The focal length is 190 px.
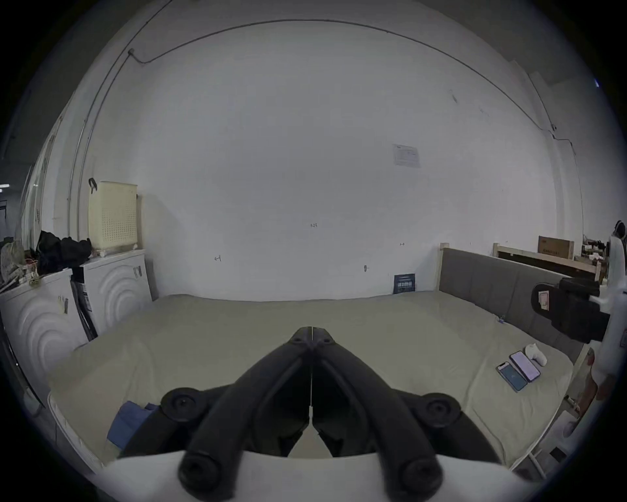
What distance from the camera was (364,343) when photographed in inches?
25.72

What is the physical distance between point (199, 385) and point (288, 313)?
59.3 cm

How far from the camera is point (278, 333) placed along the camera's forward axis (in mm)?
742

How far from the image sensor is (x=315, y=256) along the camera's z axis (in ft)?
3.770

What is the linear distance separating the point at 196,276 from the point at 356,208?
1174mm

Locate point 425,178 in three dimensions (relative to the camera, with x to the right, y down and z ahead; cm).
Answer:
(79.7, -53.0, 111.3)

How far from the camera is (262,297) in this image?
116.3cm

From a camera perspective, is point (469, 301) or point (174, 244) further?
point (174, 244)

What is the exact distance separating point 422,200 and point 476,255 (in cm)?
54.0

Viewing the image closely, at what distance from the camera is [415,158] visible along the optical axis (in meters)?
1.090

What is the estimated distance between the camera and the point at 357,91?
0.996 metres

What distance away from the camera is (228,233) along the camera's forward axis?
1.104m

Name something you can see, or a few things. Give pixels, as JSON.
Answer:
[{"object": "straight conduit", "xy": [304, 20]}]

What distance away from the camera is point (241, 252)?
1.124m

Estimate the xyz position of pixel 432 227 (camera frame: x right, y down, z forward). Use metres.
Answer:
(0.858, -0.174, 1.163)

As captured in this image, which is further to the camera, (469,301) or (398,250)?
(398,250)

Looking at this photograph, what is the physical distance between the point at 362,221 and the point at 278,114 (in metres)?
0.923
